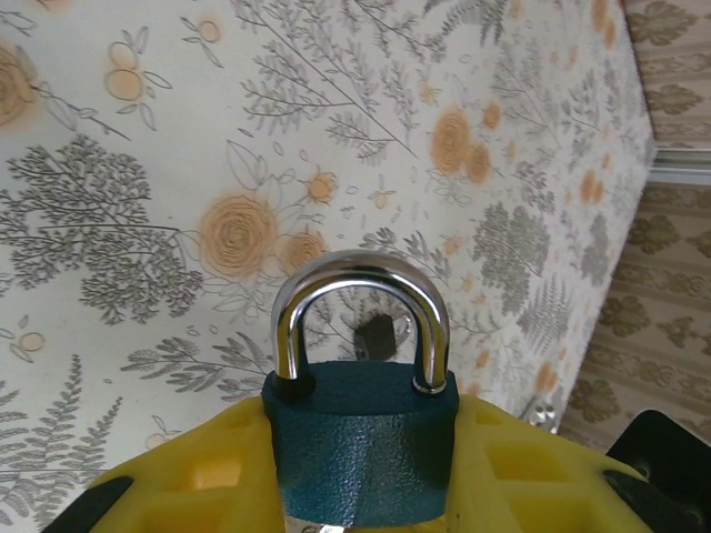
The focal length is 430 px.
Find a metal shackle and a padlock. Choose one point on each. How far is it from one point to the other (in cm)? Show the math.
Metal shackle: pixel (344, 269), depth ~ 7.4 cm
Padlock: pixel (363, 428), depth ~ 7.7 cm
Offset in the image plane ~ 2.8 cm
Depth offset = 7.7 - 7.4 = 0.3 cm
Total distance = sqrt(offset in the image plane**2 + depth offset**2) = sqrt(2.8**2 + 0.3**2) = 2.8 cm
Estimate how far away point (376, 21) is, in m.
0.237
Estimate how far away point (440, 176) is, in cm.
30.7
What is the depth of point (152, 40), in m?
0.165
